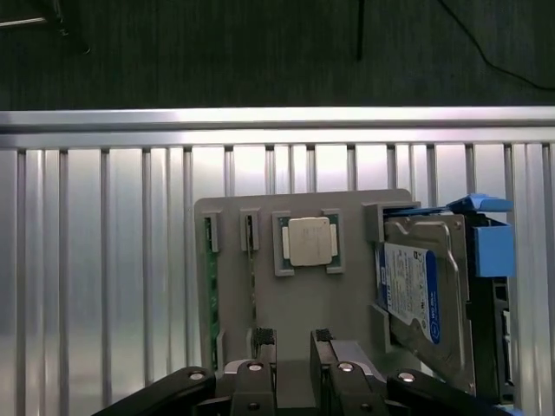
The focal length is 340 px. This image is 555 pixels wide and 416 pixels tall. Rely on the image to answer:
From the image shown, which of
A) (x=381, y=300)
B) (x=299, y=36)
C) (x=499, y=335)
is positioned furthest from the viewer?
(x=299, y=36)

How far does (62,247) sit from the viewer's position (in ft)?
1.05

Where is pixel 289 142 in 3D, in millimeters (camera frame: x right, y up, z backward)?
(12, 68, -333)

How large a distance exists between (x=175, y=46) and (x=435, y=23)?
944 millimetres

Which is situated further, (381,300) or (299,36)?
(299,36)

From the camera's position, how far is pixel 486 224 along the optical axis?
178 millimetres

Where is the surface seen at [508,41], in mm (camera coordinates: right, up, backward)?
(858, 633, -1250)

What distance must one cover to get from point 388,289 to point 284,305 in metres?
0.10

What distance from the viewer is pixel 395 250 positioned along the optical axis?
0.886ft

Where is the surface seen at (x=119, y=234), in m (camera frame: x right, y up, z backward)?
(-0.150, -0.021, -0.324)

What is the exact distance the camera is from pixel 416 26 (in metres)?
1.23

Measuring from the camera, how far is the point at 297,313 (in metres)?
0.32

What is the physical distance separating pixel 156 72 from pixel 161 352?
1097 millimetres

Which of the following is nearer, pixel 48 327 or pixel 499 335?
pixel 499 335

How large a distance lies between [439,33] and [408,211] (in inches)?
49.72

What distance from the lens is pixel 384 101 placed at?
120.6 cm

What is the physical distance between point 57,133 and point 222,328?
0.805 feet

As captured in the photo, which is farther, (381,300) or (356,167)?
(356,167)

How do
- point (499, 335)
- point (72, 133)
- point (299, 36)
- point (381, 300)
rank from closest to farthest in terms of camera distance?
point (499, 335) → point (381, 300) → point (72, 133) → point (299, 36)

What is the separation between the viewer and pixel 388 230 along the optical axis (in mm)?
284

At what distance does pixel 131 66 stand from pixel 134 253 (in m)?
1.07

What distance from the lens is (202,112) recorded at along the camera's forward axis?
0.33 meters

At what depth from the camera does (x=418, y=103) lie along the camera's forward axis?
121.3 centimetres
